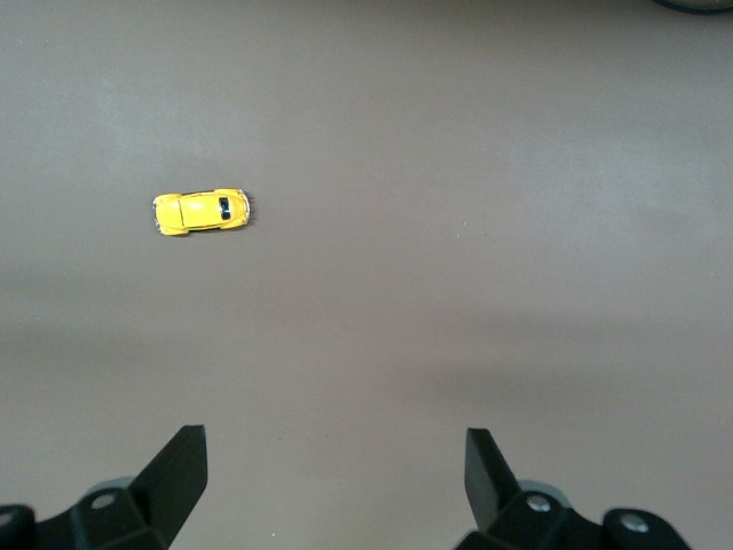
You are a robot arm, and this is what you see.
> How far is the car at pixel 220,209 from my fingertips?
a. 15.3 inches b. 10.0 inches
a
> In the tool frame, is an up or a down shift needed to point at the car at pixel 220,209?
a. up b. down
a
